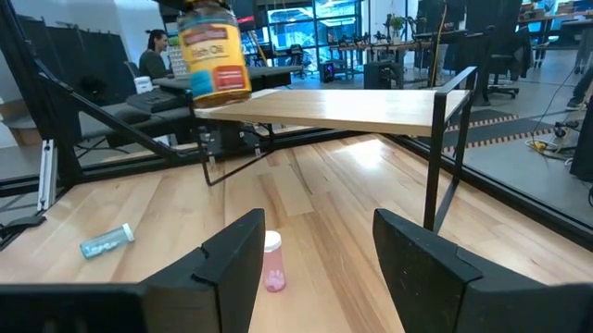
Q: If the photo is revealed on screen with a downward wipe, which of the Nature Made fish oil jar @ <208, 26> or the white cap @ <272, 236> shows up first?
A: the Nature Made fish oil jar
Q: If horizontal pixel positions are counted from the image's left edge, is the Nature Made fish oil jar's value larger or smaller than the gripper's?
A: smaller
